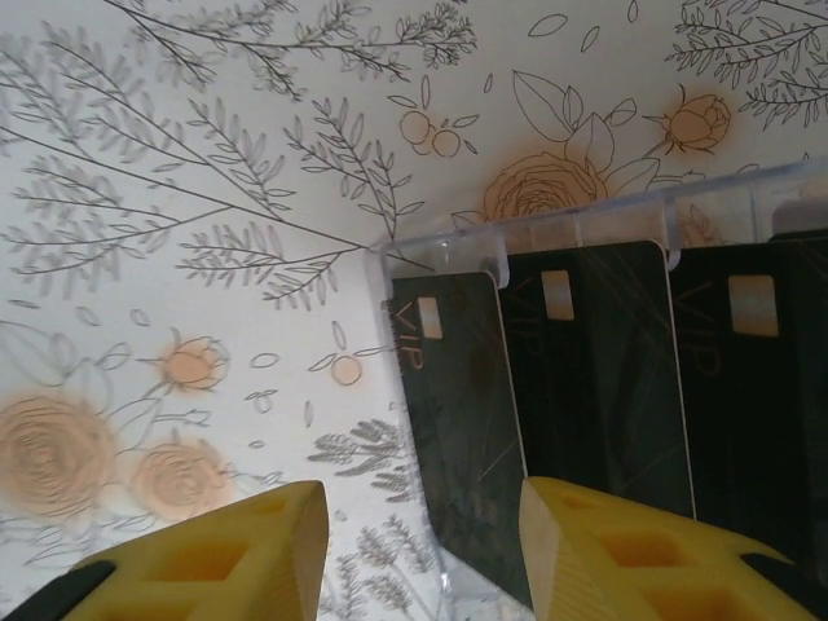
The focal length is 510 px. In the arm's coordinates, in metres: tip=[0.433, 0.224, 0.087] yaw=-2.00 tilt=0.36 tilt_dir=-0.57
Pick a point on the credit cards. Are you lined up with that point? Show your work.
Credit cards: at (597, 375)
Going straight down, the gripper lands at: (411, 415)
Gap right in the picture ≈ 0.037 m
Gap up in the picture ≈ 0.021 m
Picture right, in the arm's axes = (cos(yaw), sin(yaw)) = (cos(-2.00), sin(-2.00)) = (-0.416, -0.909)
Picture up, in the arm's axes = (-sin(yaw), cos(yaw)) = (0.909, -0.416)
Move = gap right × picture right + gap up × picture up = 0.037 × (-0.416, -0.909) + 0.021 × (0.909, -0.416) = (0.004, -0.042) m
New position = tip + move = (0.433, 0.224) + (0.004, -0.042) = (0.437, 0.182) m
Distance to move = √(0.004² + (-0.042)²) = 0.042 m
Lined up (within 0.02 m)? 0.042 ≥ 0.02, so no
